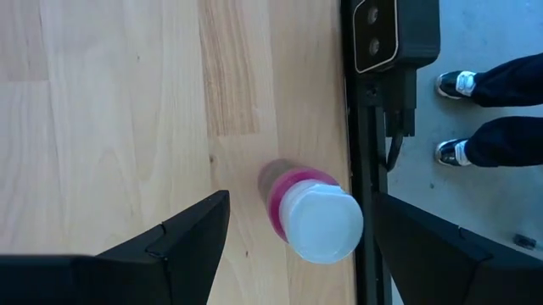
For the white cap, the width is three centimetres.
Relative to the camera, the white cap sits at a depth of nine centimetres.
